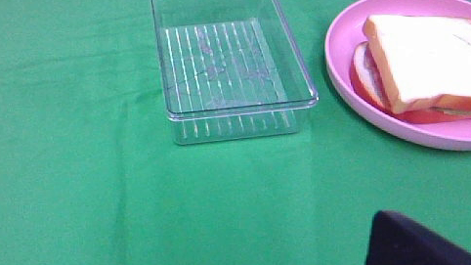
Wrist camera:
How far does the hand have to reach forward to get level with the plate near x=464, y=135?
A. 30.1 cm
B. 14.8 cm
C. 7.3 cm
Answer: A
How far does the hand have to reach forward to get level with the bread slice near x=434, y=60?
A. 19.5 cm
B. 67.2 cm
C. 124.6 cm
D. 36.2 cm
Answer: D
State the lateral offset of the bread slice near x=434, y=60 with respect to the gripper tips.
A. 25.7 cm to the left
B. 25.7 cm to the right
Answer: B
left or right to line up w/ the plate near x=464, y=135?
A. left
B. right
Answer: B
